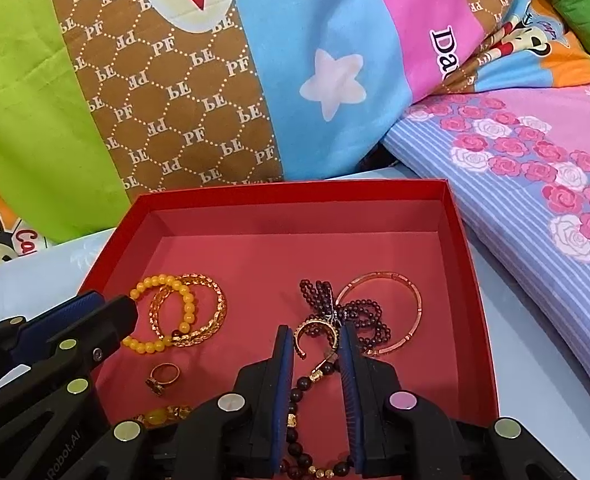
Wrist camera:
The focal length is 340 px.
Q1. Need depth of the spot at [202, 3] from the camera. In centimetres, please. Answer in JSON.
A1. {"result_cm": 20.8}

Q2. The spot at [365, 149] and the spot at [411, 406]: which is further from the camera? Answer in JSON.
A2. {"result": "spot at [365, 149]"}

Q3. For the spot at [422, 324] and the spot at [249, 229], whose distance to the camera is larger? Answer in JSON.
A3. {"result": "spot at [249, 229]"}

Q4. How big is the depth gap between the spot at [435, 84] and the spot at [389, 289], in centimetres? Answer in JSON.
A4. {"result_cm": 7.5}

